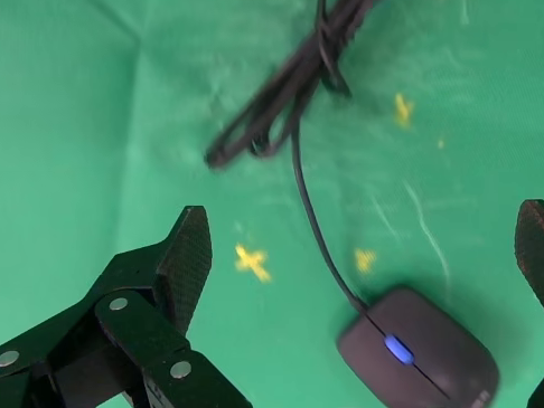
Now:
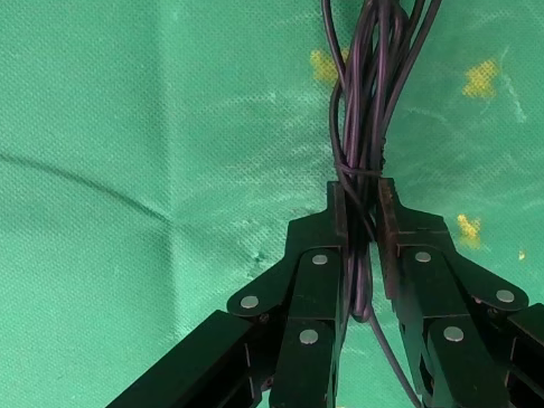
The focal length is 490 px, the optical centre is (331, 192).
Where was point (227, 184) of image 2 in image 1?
[203, 17]
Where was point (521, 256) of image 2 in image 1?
[440, 144]
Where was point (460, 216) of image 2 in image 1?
[398, 95]
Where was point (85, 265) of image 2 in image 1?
[51, 65]
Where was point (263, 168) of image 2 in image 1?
[239, 9]
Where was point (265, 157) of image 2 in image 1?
out of view
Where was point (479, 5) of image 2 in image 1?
out of view
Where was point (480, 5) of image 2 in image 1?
out of view
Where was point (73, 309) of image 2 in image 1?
[31, 106]
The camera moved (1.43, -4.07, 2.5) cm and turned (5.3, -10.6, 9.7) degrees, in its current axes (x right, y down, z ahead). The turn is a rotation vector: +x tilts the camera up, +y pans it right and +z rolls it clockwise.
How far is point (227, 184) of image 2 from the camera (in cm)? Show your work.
Same point in image 1: (203, 17)
Lens distortion: small
Without the rotation = (203, 17) rotated by (-5.3, 10.6, -9.7) degrees = (276, 87)
Parallax in y = 87 - 184 = -97 px
Pixels from centre = 87 - 192 = -105 px
Depth = (focal length · move down - pixels from centre · move ahead) / parallax = (490 · (-4.07) - (-105) · 2.5) / (-97) = (-1994.3 - (-262.5)) / (-97) = -1731.8 / (-97) = 17.9 cm
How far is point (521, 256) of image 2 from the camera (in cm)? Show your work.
Same point in image 1: (440, 144)
Lens distortion: small
Without the rotation = (440, 144) rotated by (-5.3, 10.6, -9.7) degrees = (532, 161)
Parallax in y = 161 - 256 = -95 px
Pixels from centre = 161 - 192 = -31 px
Depth = (focal length · move down - pixels from centre · move ahead) / parallax = (490 · (-4.07) - (-31) · 2.5) / (-95) = (-1994.3 - (-77.5)) / (-95) = -1916.8 / (-95) = 20.2 cm
